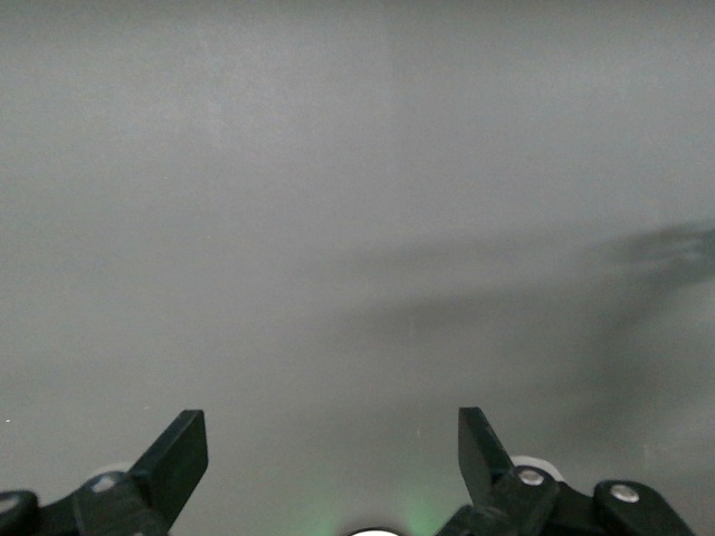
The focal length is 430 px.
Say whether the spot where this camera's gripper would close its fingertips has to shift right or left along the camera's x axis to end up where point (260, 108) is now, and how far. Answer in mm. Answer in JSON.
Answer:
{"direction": "left", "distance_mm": 109}

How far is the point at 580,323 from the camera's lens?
0.61 m

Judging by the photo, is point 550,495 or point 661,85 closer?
point 550,495

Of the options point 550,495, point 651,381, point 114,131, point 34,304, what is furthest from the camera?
point 651,381

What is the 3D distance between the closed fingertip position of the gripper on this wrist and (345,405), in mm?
479

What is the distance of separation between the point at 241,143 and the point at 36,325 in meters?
0.36

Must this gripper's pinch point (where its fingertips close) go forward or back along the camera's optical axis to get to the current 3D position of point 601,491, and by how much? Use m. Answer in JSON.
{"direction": "back", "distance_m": 0.065}

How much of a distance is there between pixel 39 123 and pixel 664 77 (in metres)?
0.76

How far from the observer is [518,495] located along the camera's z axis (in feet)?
0.33

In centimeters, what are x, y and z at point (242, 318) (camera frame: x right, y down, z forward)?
(-15.8, 6.2, 58.1)

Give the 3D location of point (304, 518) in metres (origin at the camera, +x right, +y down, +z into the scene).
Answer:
(-0.088, 0.385, 0.672)

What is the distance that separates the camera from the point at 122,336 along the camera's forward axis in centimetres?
57.7

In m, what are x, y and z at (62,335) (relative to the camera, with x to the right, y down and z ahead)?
(-0.398, 0.084, 0.571)

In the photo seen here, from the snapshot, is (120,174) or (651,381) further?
(651,381)

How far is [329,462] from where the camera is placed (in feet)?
2.13

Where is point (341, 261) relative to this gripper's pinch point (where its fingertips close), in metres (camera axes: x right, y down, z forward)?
(-0.015, -0.077, 0.404)

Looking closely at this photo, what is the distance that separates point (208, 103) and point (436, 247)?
33.2cm

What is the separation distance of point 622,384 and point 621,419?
2.38 inches

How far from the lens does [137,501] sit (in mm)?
96

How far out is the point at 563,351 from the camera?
624 mm

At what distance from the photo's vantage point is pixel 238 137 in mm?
521

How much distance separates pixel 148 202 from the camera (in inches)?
21.04

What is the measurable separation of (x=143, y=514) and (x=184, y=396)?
57.0 centimetres

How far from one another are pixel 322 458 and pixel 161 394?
0.819 feet

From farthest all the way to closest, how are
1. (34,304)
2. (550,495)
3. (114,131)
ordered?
(34,304), (114,131), (550,495)

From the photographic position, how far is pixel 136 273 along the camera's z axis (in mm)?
556

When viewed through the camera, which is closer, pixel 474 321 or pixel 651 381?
pixel 474 321
